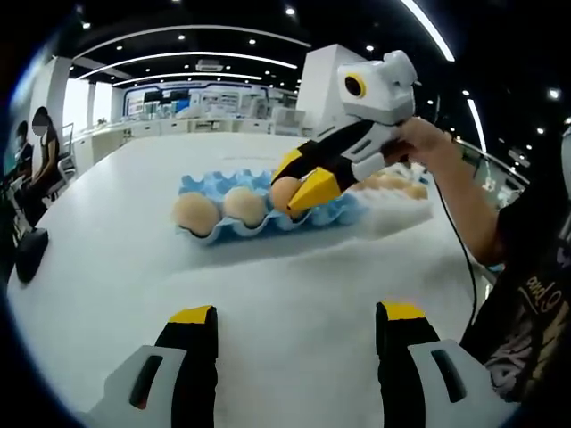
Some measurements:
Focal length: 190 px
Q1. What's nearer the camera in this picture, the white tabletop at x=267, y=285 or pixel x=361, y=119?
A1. white tabletop at x=267, y=285

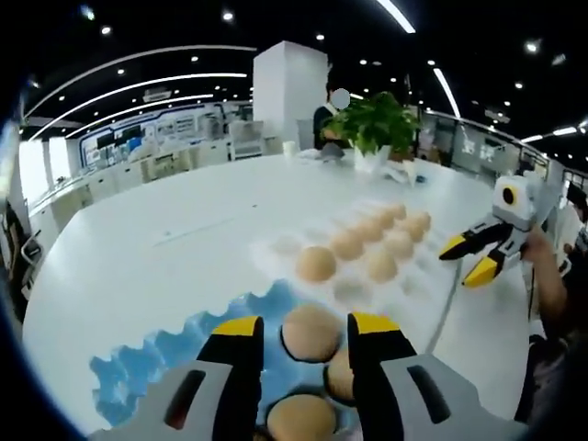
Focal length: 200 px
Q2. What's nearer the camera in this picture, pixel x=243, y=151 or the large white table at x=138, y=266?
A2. large white table at x=138, y=266

